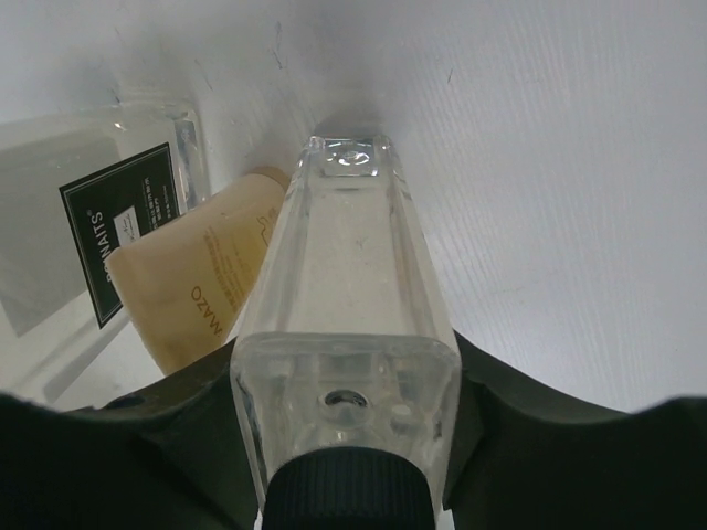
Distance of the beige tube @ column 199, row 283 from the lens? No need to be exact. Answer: 139mm.
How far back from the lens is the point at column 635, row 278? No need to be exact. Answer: 253mm.
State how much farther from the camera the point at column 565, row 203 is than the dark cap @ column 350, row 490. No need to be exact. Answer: 160mm.
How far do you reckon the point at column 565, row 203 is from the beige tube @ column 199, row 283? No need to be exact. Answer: 195mm.
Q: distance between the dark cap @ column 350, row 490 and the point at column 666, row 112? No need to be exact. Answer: 236mm.
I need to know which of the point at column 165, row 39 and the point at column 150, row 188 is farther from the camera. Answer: The point at column 165, row 39.
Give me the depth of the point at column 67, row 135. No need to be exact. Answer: 136mm.
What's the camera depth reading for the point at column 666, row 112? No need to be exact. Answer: 210mm.
